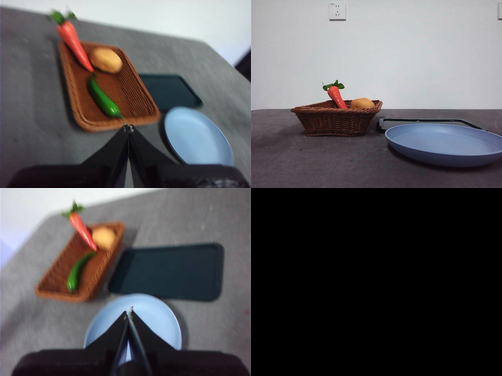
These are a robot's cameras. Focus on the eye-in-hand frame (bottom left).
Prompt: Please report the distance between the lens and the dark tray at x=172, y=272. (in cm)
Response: 41.7 cm

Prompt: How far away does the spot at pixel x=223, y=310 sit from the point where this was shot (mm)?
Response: 332 mm

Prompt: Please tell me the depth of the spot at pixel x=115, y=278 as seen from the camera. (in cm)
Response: 47.9 cm

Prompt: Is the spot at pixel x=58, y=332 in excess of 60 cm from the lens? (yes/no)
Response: no

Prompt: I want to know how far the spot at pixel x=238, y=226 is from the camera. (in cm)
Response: 43.0 cm

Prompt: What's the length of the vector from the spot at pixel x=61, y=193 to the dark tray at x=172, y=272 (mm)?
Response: 695 mm

